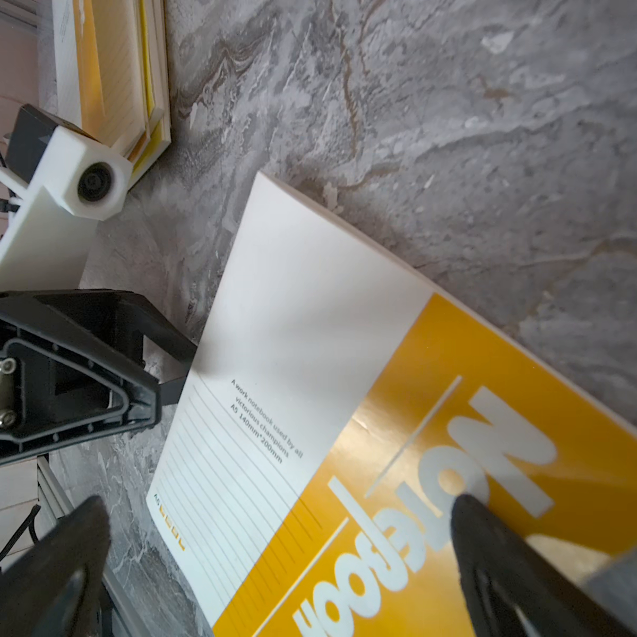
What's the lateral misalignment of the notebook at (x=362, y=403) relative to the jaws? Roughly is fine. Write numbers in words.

right by one inch

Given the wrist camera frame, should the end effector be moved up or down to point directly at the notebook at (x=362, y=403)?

up

